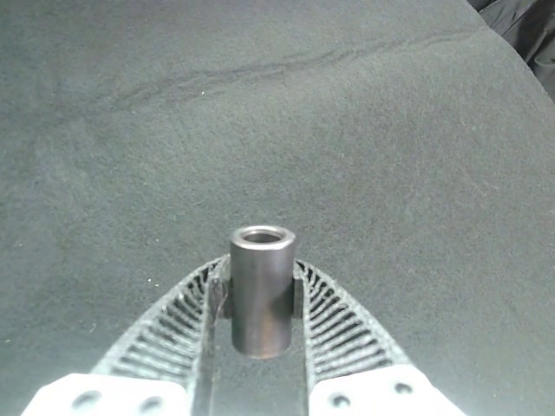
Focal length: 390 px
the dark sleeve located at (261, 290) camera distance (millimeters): 116
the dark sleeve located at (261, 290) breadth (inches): 0.9
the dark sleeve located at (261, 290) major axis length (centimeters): 4.1
